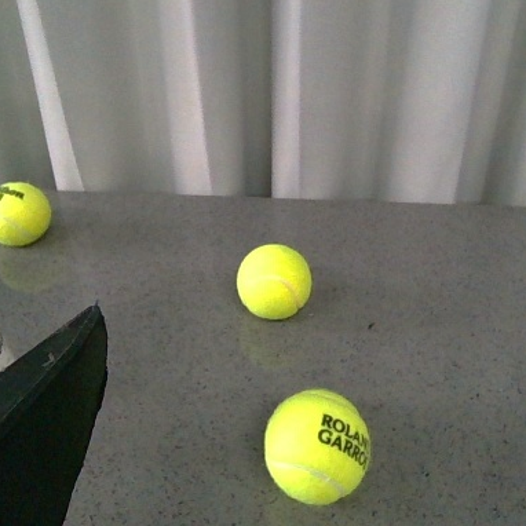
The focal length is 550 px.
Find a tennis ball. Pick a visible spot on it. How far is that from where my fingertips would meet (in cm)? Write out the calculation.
Where the fingertips would meet: pixel (324, 325), depth: about 10.0 cm
Tennis ball: pixel (316, 430), depth: about 33.6 cm
Ahead = object depth - fingertip depth = 33.6 - 10.0 = 23.6 cm
Right of the fingertips: about 1.3 cm
Down from the fingertips: about 11.8 cm
Straight-line distance = sqrt(ahead^2 + right^2 + down^2) = sqrt(23.6^2 + 1.3^2 + 11.8^2) = 26.4 cm
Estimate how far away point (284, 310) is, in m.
0.486
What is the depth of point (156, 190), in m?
0.744
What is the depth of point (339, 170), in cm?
70.9
